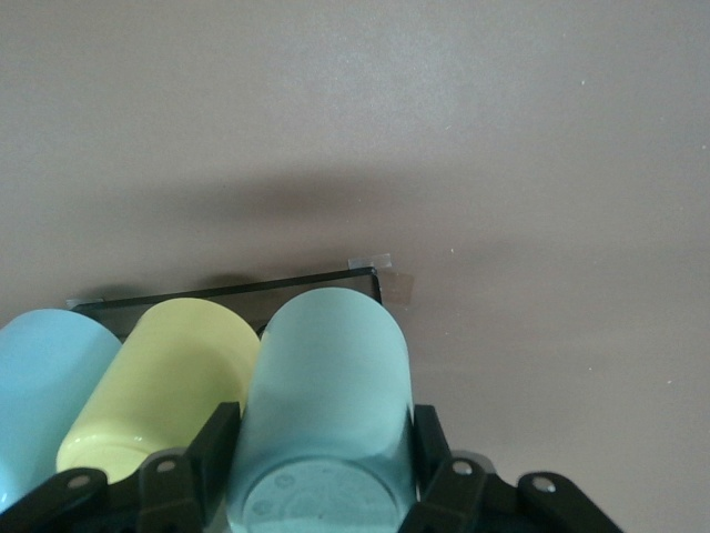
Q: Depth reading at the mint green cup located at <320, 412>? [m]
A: 0.119 metres
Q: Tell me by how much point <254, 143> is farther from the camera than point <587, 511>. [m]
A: 0.184 metres
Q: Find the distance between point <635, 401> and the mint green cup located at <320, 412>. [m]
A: 0.331 metres
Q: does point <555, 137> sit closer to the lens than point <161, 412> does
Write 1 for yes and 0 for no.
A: 0
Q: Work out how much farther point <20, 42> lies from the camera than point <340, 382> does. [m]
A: 0.128 metres
